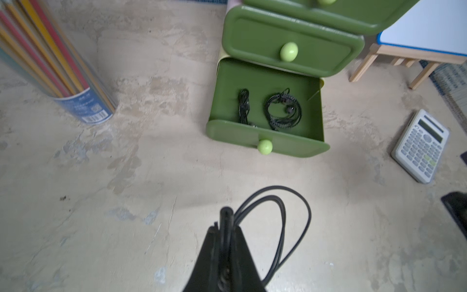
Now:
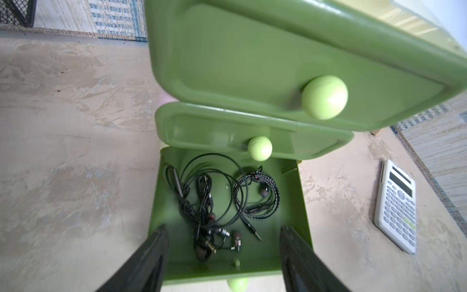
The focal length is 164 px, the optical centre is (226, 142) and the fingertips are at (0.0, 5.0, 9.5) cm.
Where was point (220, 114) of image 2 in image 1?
[267, 17]
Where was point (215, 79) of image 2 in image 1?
out of view
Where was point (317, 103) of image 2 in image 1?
out of view
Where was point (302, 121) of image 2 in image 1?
[323, 25]
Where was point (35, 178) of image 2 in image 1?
[142, 80]
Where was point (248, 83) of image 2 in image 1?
out of view
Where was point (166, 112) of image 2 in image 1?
[232, 14]
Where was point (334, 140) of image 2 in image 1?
[348, 49]
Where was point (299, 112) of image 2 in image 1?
[318, 10]
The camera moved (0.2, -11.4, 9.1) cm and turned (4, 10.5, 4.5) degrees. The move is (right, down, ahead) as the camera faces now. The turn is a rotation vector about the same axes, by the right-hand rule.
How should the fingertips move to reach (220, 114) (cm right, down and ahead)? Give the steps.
Match in image 1: (267, 17)
Lens distortion: small, but non-square pixels can throw off triangulation
Estimated depth ≈ 11.7 cm
Right of the camera ≈ -0.4 cm
Down from the camera ≈ -1.8 cm
Offset = (right, down, depth) − fingertips = (-0.4, -1.8, 11.7) − (0.0, 5.0, 9.5) = (-0.4, -6.8, 2.2) cm
Between the fingers? no
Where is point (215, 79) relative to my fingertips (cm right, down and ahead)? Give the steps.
Match in image 1: out of view, so can't triangulate
Estimated depth ≈ 9.2 cm
Right of the camera ≈ -0.6 cm
Down from the camera ≈ -3.3 cm
Offset = (right, down, depth) − fingertips = (-0.6, -3.3, 9.2) − (0.0, 5.0, 9.5) = (-0.6, -8.3, -0.3) cm
Between the fingers? no
